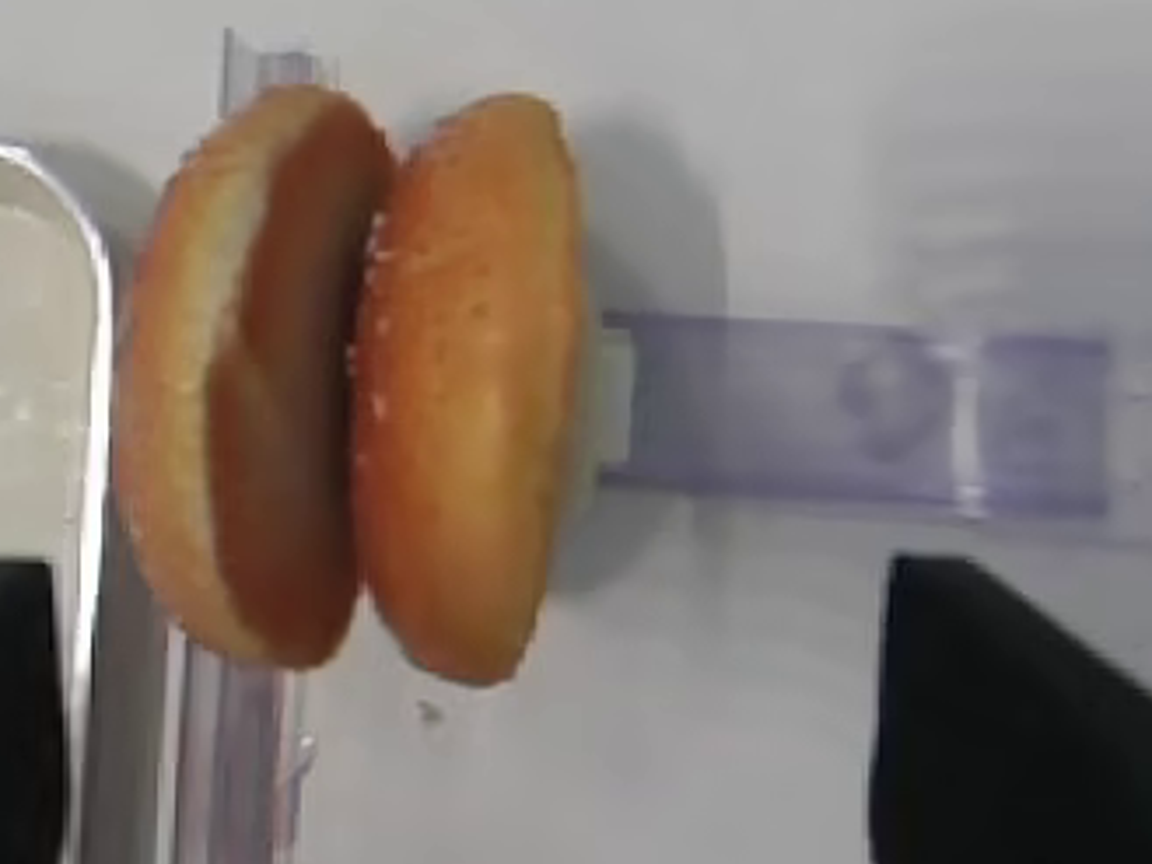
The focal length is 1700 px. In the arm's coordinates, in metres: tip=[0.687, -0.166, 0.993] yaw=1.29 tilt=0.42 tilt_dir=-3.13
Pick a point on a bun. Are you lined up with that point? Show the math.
Bun: pixel (246, 281)
Where the gripper would land: (566, 516)
Error right in the picture ~ -0.044 m
Error up in the picture ~ 0.032 m
Picture right, in the arm's axes = (cos(yaw), sin(yaw)) = (cos(1.29), sin(1.29)) = (0.277, 0.961)
Picture up, in the arm's axes = (-sin(yaw), cos(yaw)) = (-0.961, 0.277)
Move = error right * picture right + error up * picture up = -0.044 * (0.277, 0.961) + 0.032 * (-0.961, 0.277) = (-0.043, -0.033) m
New position = tip + move = (0.687, -0.166) + (-0.043, -0.033) = (0.644, -0.199) m
Length of the move = sqrt((-0.043)**2 + (-0.033)**2) = 0.054 m
Lined up (within 0.02 m)? 0.054 >= 0.02, so no
